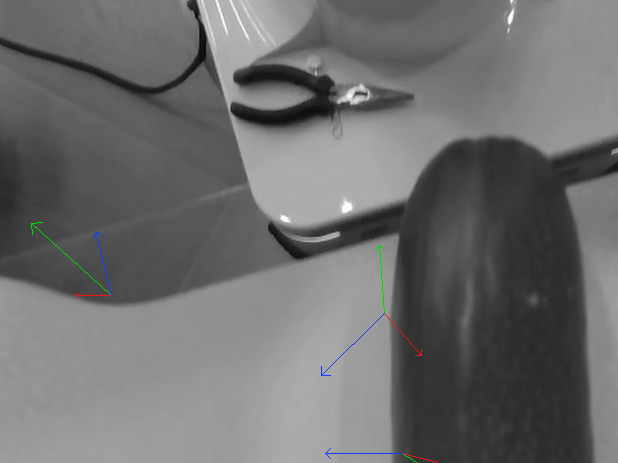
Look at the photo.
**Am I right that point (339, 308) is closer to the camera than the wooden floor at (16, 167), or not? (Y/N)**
Y

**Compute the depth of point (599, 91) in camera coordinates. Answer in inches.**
26.9

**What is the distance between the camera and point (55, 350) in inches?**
7.8

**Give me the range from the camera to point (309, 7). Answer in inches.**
26.8

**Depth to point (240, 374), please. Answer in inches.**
7.7

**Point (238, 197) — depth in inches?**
36.4

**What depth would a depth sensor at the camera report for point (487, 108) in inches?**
27.1

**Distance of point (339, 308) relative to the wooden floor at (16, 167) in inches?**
33.1

